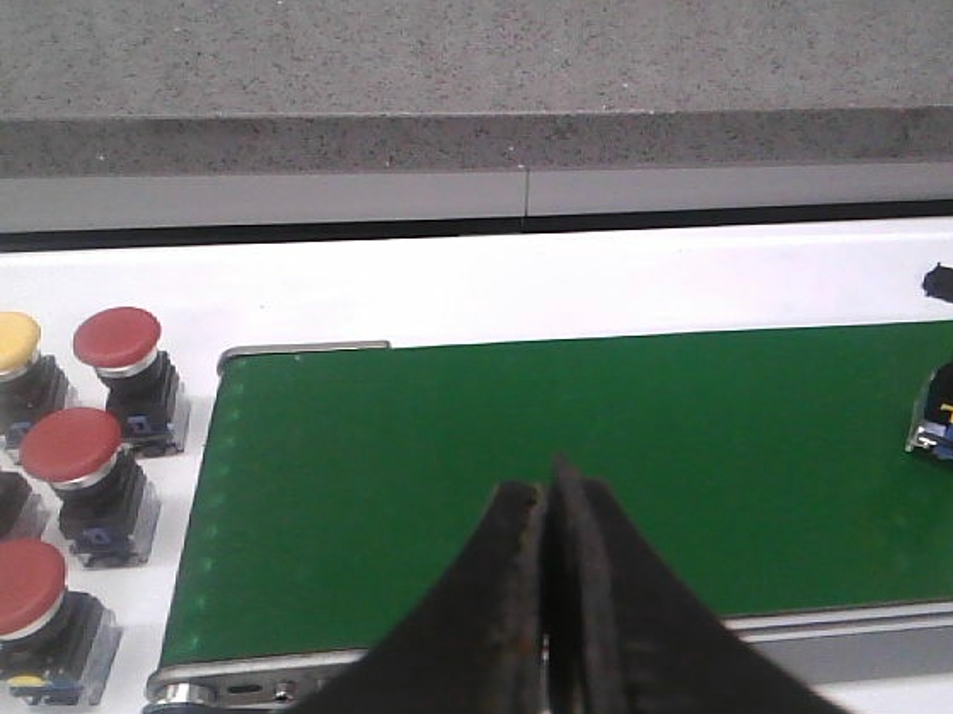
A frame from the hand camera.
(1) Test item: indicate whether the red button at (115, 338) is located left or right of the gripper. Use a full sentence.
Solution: The lateral correction needed for the red button at (115, 338) is to the left.
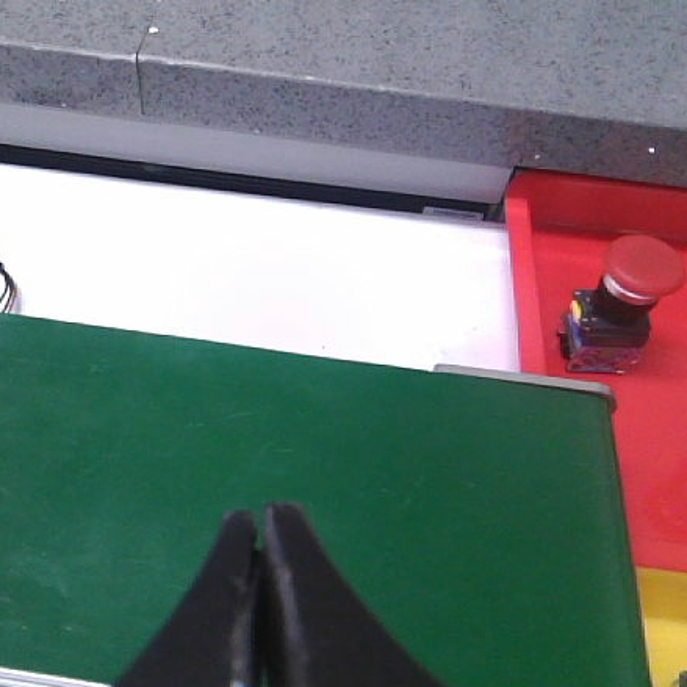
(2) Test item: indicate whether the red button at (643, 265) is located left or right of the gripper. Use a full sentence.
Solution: The lateral correction needed for the red button at (643, 265) is to the right.
